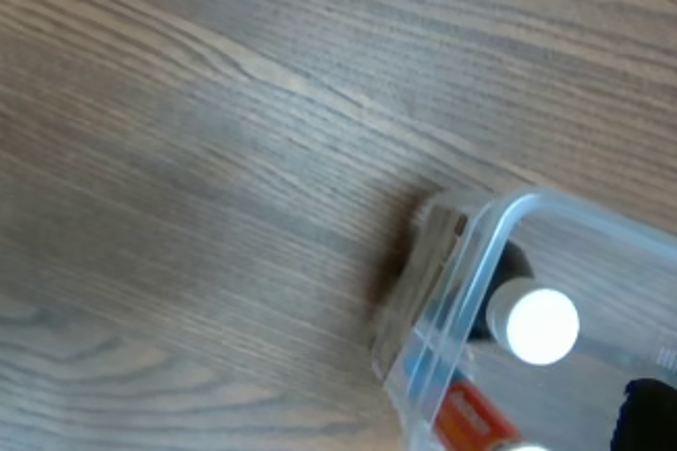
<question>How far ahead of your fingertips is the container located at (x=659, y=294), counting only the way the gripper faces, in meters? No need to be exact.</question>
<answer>The container located at (x=659, y=294) is 0.25 m ahead.</answer>
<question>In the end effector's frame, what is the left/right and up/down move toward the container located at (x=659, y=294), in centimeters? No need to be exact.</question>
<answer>It's 22 cm to the right and 17 cm down in the gripper's frame.</answer>
